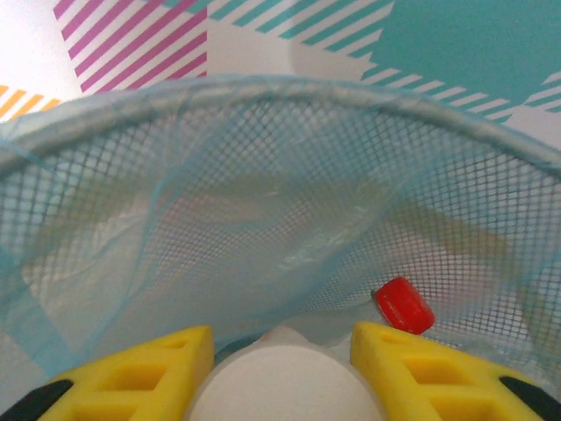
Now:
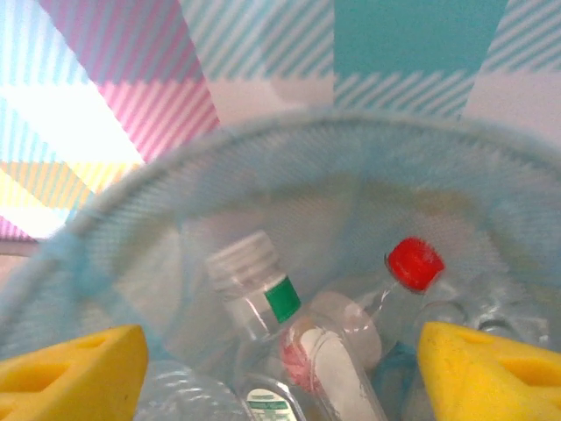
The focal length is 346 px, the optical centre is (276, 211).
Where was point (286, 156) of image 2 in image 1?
[325, 138]
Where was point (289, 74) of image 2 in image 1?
[315, 43]
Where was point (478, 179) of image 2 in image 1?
[542, 228]
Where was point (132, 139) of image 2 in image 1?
[80, 66]
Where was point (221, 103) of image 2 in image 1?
[217, 53]
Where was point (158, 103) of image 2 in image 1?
[132, 25]
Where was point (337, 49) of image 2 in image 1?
[386, 29]
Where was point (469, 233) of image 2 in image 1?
[492, 285]
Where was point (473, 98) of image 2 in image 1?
hidden
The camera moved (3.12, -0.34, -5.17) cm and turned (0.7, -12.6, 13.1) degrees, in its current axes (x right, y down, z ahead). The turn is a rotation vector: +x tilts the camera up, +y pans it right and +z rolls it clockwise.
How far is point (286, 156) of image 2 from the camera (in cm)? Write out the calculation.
Match in image 1: (325, 138)
Lens distortion: small
Without the rotation = (325, 138) rotated by (-0.7, 12.6, -13.1) degrees = (387, 120)
Disparity in x = 387 - 286 = 101 px
Pixels from centre = 387 - 276 = 111 px
Depth = (focal length * move right - pixels from centre * move ahead) / disparity = (346 * 3.12 - 111 * (-5.17)) / 101 = (1079.52 - (-573.87)) / 101 = 1653.39 / 101 = 16.4 cm
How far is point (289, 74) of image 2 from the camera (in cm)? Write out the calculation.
Match in image 1: (315, 43)
Lens distortion: small
Without the rotation = (315, 43) rotated by (-0.7, 12.6, -13.1) degrees = (353, 29)
Disparity in x = 353 - 289 = 64 px
Pixels from centre = 353 - 276 = 77 px
Depth = (focal length * move right - pixels from centre * move ahead) / disparity = (346 * 3.12 - 77 * (-5.17)) / 64 = (1079.52 - (-398.09)) / 64 = 1477.61 / 64 = 23.1 cm
